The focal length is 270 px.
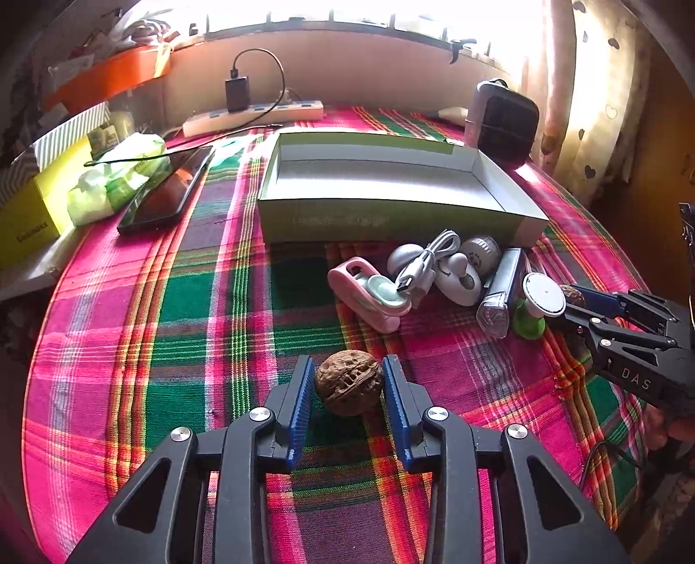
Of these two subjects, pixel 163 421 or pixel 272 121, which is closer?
pixel 163 421

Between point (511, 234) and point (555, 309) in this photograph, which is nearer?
point (555, 309)

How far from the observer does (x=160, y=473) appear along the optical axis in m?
0.05

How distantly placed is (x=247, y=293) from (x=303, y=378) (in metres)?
0.08

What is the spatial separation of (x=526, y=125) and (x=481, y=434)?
0.42 m

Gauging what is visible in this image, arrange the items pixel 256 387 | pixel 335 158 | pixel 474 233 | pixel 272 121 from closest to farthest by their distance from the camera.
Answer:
pixel 256 387, pixel 474 233, pixel 335 158, pixel 272 121

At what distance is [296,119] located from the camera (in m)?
0.38

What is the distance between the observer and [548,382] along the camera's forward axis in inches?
5.01

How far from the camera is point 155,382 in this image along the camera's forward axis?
11.1cm

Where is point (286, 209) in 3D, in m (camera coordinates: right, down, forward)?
(-0.038, -0.053, 0.159)

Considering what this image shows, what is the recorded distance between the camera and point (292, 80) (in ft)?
1.45

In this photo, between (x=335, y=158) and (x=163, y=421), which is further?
(x=335, y=158)

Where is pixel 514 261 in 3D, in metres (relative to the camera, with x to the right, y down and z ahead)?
(0.111, -0.022, 0.151)

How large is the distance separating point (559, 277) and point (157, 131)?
721 millimetres

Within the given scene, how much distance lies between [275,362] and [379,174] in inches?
8.46

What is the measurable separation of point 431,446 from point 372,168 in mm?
266

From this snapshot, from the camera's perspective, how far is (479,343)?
0.14 metres

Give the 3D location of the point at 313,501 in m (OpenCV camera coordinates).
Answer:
(-0.014, 0.087, 0.088)

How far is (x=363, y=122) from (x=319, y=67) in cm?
22.0

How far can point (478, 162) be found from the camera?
271 millimetres

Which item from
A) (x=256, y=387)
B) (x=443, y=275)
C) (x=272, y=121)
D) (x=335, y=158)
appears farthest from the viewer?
(x=272, y=121)

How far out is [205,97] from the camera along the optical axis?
0.41 m

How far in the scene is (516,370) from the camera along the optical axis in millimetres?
133
